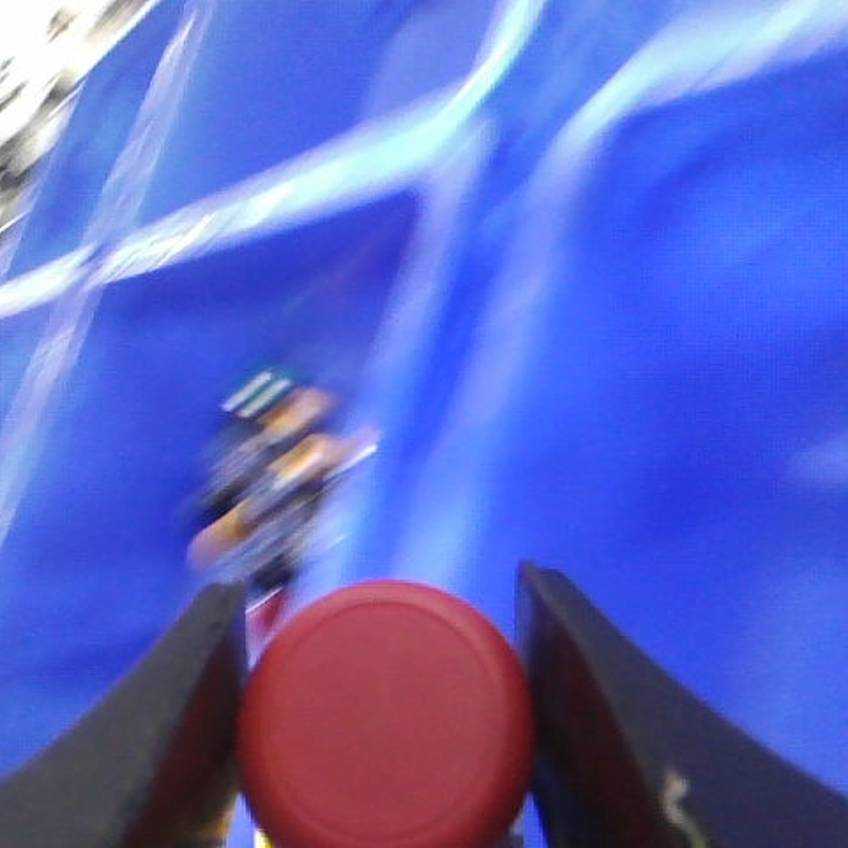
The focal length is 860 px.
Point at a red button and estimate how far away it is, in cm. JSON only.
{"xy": [384, 734], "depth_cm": 9.4}
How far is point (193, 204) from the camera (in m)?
0.605
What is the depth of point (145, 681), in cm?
8.8
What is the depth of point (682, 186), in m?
0.254
